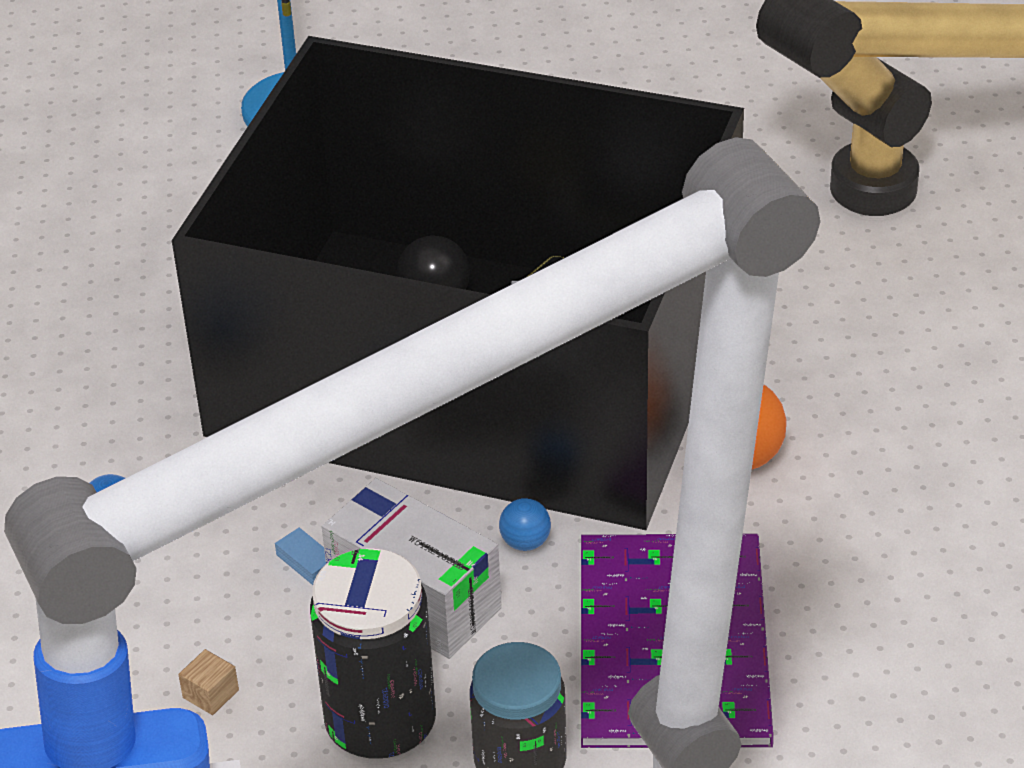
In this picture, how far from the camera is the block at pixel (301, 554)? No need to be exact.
approx. 7 feet

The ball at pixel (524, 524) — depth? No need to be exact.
approx. 6 feet

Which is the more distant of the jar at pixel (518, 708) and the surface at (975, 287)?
the surface at (975, 287)

